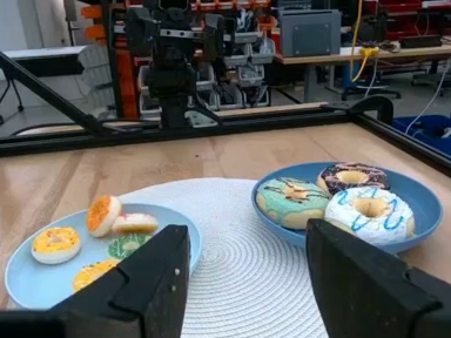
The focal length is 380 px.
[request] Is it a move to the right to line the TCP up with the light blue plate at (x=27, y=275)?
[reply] No.
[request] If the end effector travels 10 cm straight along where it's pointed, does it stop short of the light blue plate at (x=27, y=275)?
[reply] Yes.
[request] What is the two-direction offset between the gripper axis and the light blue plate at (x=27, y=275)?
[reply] 18.5 cm to the left / 16.4 cm down.
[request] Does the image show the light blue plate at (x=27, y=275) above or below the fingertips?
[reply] Below.
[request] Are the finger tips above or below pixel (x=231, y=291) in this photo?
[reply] Above.
